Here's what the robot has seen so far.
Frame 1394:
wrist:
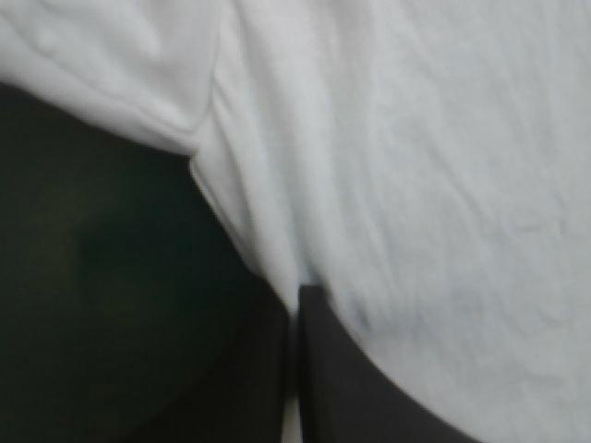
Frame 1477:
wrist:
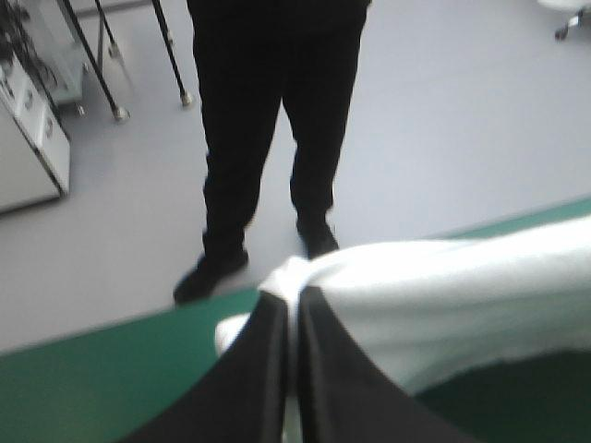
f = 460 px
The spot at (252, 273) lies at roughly 54 inches from the camera.
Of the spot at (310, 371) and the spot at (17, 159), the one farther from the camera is the spot at (17, 159).
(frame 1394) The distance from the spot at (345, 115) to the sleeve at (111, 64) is 2 inches.
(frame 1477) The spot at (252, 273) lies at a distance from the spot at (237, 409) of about 52 inches.
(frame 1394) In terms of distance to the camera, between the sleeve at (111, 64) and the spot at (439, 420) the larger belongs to the sleeve at (111, 64).
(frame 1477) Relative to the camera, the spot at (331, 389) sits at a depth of 3 inches.
